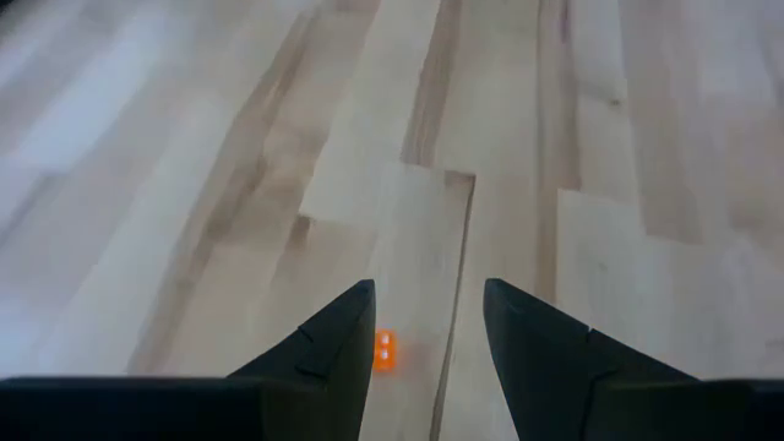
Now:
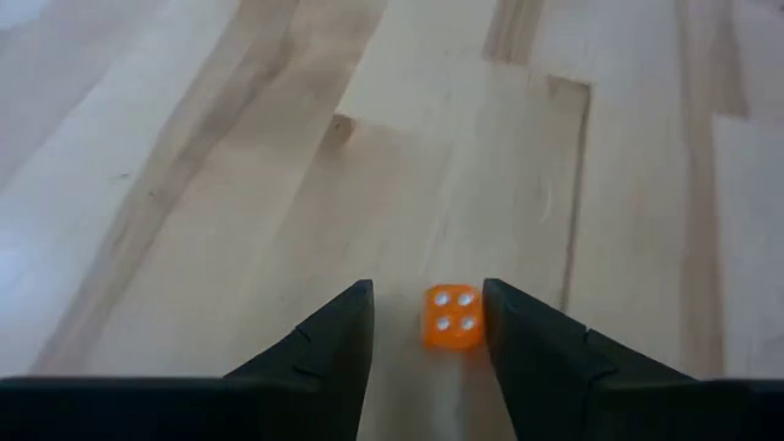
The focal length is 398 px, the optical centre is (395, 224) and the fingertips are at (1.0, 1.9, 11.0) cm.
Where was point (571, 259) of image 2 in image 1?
[456, 306]
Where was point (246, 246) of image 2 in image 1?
[243, 315]
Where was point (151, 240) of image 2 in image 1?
[180, 315]
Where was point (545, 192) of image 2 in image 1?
[440, 262]
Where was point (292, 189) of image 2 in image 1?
[270, 272]
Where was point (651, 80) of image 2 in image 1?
[516, 167]
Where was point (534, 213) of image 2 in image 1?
[433, 277]
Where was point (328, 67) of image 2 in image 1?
[291, 180]
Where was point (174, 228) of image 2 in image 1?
[194, 306]
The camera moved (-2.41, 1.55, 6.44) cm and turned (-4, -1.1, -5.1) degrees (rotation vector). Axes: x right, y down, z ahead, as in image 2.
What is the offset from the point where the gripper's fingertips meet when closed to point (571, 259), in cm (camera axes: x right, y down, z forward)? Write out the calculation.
Same point in image 1: (456, 306)
Lens distortion: small
Without the rotation = (456, 306) rotated by (4, 1.1, 5.1) degrees = (457, 283)
Shift in x = 457 - 571 = -114 px
Pixels from centre = 457 - 395 = 62 px
Depth = (focal length · move right - pixels from centre · move ahead) / shift = (398 · (-2.41) - 62 · 6.44) / (-114) = (-959.18 - 399.28) / (-114) = -1358.46 / (-114) = 11.9 cm
Right of the camera = (x - centre x) · depth / focal length = (571 - 395) · 11.9 / 398 = 5.3 cm
Down from the camera = (y - centre y) · depth / focal length = (259 - 224) · 11.9 / 398 = 1.0 cm
Offset = (right, down, depth) - fingertips = (5.3, 1.0, 11.9) - (1.0, 1.9, 11.0) = (4.3, -0.9, 0.9) cm
Between the fingers? maybe
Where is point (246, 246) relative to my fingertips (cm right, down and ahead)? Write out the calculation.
Same point in image 1: (243, 315)
Lens distortion: small
Without the rotation = (243, 315) rotated by (4, 1.1, 5.1) degrees = (247, 272)
Shift in y = 272 - 246 = 26 px
Pixels from centre = 272 - 224 = 48 px
Depth = (focal length · move down - pixels from centre · move ahead) / shift = (398 · 1.55 - 48 · 6.44) / 26 = (616.9 - 309.12) / 26 = 307.78 / 26 = 11.8 cm
Right of the camera = (x - centre x) · depth / focal length = (246 - 395) · 11.8 / 398 = -4.4 cm
Down from the camera = (y - centre y) · depth / focal length = (246 - 224) · 11.8 / 398 = 0.7 cm
Offset = (right, down, depth) - fingertips = (-4.4, 0.7, 11.8) - (1.0, 1.9, 11.0) = (-5.4, -1.2, 0.8) cm
Between the fingers? no
